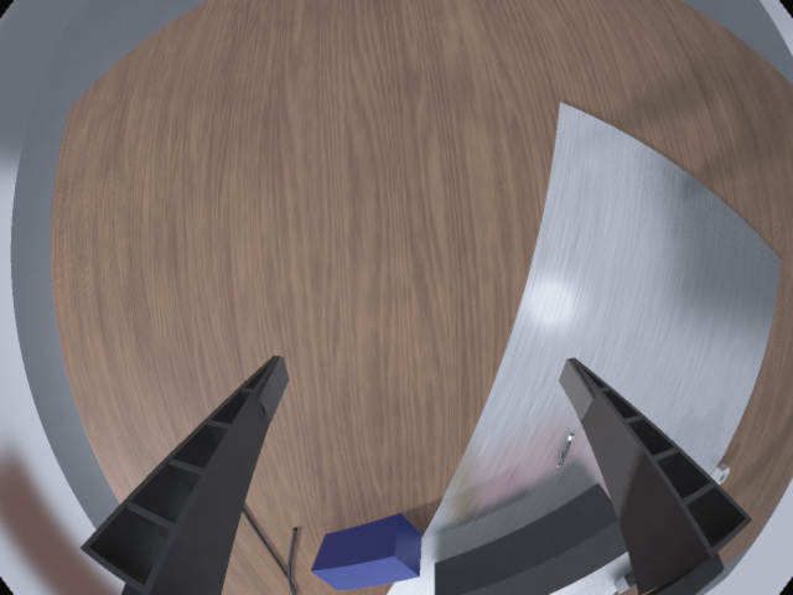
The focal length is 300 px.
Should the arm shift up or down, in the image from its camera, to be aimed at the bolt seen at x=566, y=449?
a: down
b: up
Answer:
a
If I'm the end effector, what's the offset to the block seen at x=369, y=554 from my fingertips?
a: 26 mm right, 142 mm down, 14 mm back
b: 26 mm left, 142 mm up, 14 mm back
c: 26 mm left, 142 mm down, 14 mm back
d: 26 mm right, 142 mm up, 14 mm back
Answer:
c
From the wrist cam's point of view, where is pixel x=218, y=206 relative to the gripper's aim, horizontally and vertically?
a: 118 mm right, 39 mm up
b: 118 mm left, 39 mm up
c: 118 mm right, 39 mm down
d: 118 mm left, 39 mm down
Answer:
b
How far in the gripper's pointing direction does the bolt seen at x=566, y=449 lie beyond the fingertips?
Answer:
23 mm
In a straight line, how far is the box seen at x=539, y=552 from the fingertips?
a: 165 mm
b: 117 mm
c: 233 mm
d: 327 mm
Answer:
a
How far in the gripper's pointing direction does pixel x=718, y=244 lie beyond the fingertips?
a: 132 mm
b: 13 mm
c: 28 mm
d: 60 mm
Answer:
d
